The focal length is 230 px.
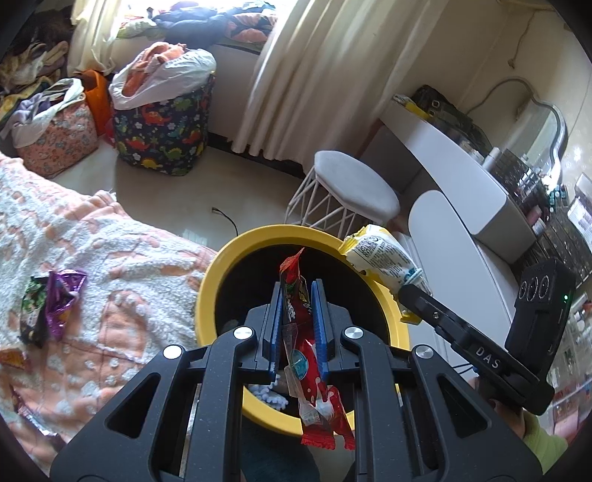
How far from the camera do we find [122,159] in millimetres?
904

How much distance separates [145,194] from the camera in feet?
2.876

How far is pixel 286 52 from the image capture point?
0.780 metres

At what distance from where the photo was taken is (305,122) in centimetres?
110.3

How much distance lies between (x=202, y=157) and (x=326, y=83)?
0.796 meters

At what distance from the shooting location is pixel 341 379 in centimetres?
6.8

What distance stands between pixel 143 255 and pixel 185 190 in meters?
0.893

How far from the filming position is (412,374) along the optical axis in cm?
6.4

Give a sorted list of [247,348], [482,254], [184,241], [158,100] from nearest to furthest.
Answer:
[247,348], [184,241], [482,254], [158,100]

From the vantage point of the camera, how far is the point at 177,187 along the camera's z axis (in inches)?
38.75

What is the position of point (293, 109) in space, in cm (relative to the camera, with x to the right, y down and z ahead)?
(-1.2, -66.1, 102.2)

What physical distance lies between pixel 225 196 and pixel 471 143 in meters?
1.267

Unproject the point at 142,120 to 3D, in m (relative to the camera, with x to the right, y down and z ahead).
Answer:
(-0.655, -0.509, 0.710)

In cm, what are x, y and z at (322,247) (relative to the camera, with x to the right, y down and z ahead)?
(4.0, 0.9, 33.7)

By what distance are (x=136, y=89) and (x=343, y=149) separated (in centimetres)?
108.4

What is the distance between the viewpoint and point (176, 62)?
2.015 feet

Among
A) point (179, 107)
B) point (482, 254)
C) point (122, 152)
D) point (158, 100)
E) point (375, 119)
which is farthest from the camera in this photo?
point (375, 119)

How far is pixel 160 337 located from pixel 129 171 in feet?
3.685

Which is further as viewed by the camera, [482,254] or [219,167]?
[219,167]

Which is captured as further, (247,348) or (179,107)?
(179,107)

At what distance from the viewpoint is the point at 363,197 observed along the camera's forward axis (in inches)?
26.42

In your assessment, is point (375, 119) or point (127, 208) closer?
point (127, 208)

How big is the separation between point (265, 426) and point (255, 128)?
1.205 m
